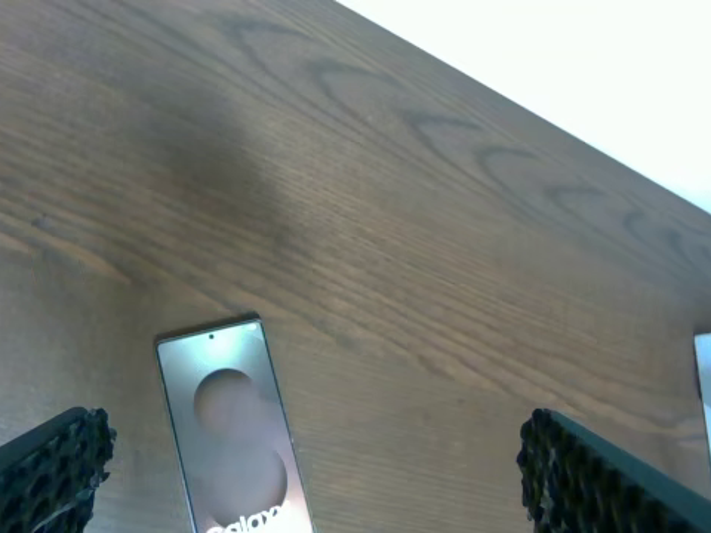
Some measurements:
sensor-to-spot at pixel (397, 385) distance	40.0 centimeters
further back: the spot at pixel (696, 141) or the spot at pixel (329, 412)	the spot at pixel (696, 141)
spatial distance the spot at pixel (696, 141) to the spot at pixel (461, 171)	33.6 centimeters
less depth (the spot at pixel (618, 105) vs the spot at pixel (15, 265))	the spot at pixel (15, 265)
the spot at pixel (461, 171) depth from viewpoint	51.3 centimeters
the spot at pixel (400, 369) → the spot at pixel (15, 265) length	29.2 centimeters
